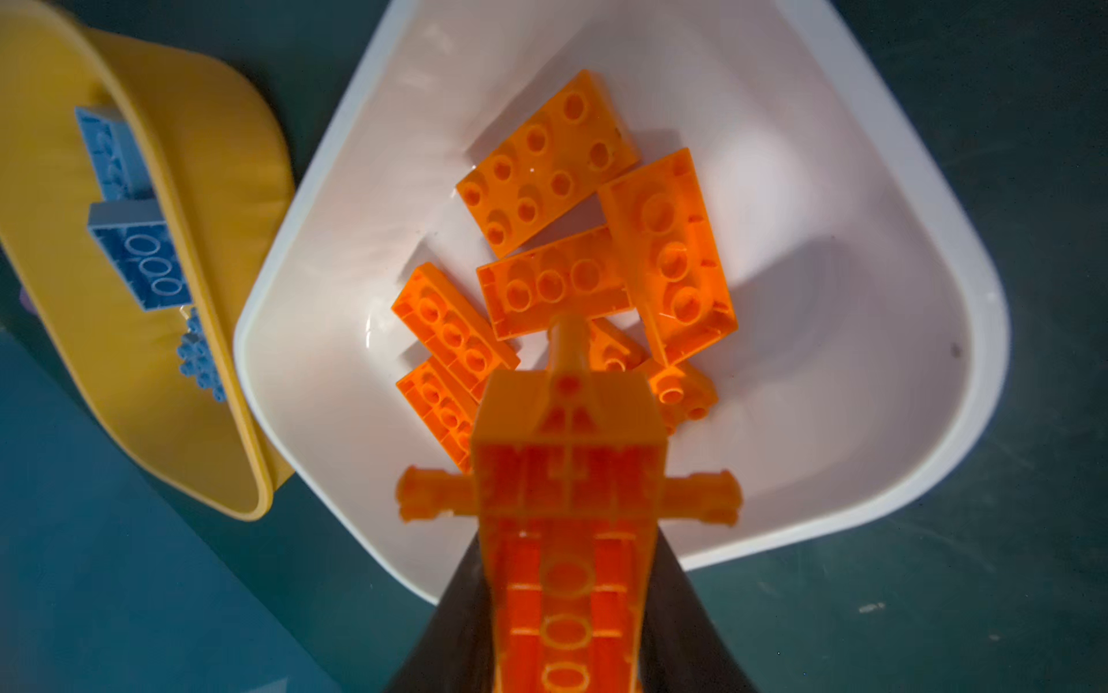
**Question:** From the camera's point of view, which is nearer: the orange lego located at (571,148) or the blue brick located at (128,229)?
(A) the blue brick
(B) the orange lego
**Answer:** B

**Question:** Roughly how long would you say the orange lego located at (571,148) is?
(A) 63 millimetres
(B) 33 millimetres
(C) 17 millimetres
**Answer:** A

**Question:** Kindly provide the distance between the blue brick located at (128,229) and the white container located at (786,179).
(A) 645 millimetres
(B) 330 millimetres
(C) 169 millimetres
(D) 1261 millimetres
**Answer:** B

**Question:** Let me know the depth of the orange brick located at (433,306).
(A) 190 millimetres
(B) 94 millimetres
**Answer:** A

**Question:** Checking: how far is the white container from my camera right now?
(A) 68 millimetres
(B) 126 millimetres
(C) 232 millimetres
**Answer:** B

